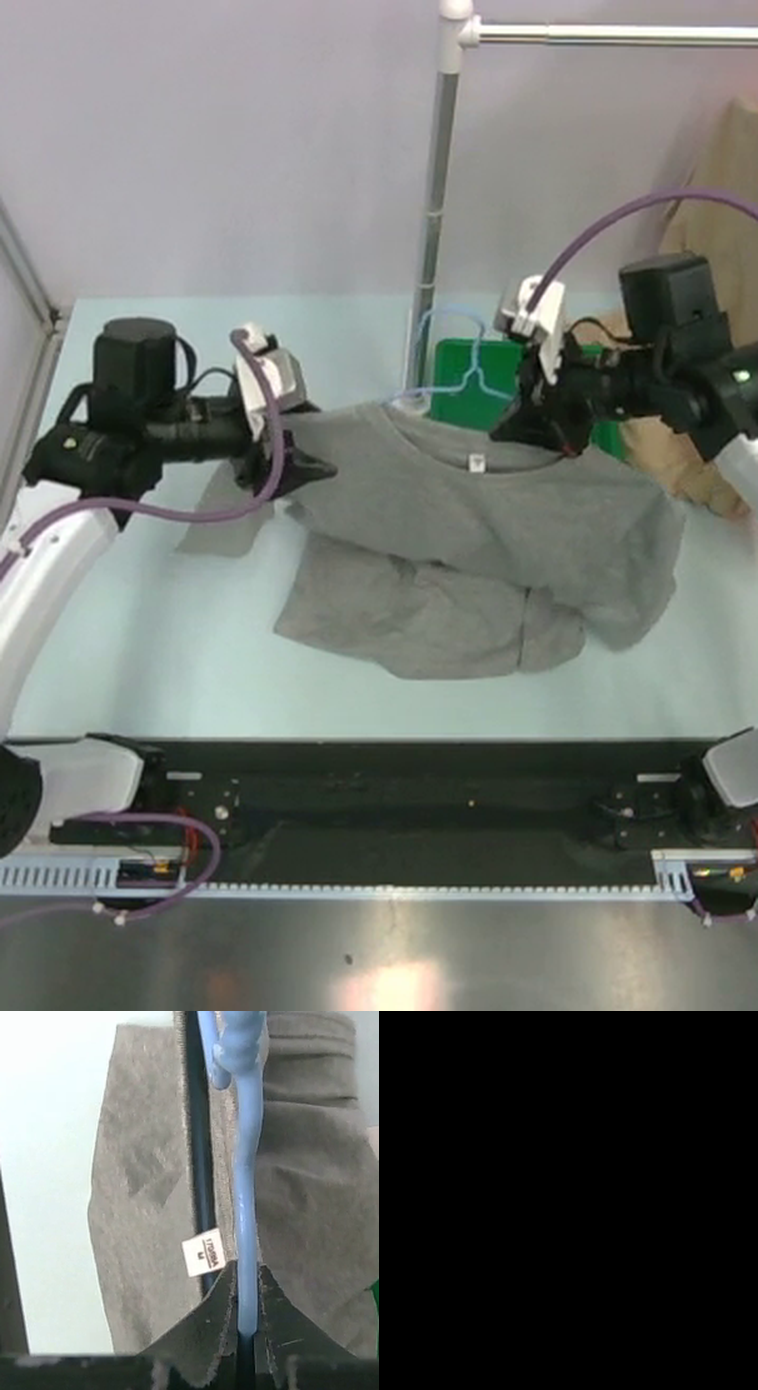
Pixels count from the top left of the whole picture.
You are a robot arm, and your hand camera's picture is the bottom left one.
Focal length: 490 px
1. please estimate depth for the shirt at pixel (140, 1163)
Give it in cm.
40.1 cm
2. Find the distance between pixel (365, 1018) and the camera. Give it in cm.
41.2 cm
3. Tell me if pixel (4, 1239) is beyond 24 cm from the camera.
Yes
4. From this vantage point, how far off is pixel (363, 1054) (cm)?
40.8 cm
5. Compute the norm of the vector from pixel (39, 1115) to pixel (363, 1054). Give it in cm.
28.9 cm
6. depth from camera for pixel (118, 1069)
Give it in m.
0.439 m
